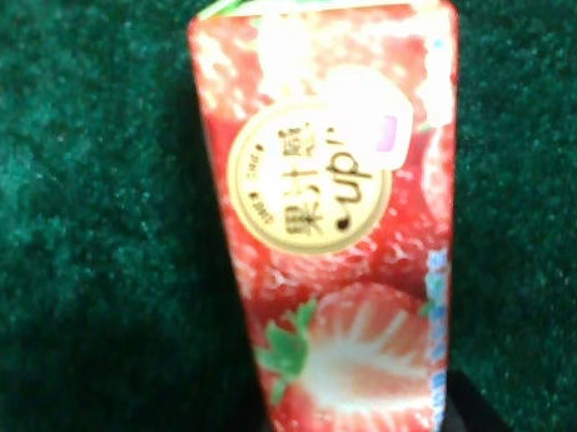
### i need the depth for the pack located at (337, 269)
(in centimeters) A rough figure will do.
8

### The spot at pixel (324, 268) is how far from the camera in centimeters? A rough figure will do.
8

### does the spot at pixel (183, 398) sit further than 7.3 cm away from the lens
yep

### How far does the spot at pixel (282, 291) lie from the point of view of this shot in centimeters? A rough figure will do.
8

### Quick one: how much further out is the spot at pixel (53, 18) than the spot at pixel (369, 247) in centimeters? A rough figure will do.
4

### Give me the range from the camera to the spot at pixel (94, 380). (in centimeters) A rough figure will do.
13

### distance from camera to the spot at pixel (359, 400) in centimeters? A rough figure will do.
9

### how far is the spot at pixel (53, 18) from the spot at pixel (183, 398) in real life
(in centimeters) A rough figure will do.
7

